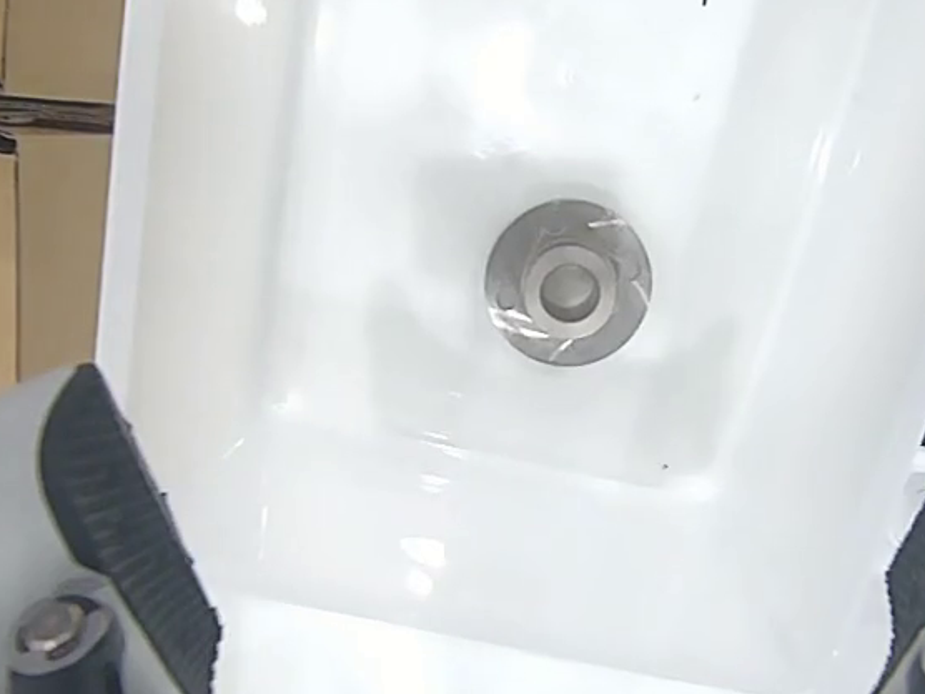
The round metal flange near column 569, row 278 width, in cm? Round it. 6
